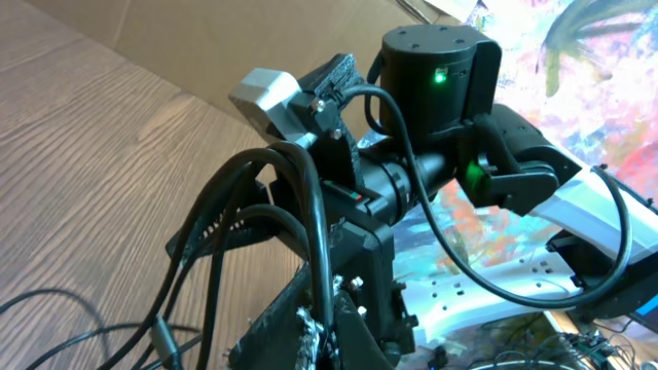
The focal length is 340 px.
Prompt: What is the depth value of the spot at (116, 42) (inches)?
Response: About 28.4 inches from the camera.

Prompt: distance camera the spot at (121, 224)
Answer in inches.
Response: Its depth is about 17.8 inches.

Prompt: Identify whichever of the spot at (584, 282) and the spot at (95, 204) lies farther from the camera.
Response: The spot at (95, 204) is deeper.

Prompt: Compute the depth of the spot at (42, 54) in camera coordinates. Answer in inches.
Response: Approximately 23.2 inches.

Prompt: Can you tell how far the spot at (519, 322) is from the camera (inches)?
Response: Roughly 50.1 inches.

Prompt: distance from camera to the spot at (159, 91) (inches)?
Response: Looks like 28.5 inches.

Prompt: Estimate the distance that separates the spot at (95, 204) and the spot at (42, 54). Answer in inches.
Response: Approximately 13.8 inches.

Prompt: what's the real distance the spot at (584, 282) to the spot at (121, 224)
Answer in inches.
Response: ~22.9 inches

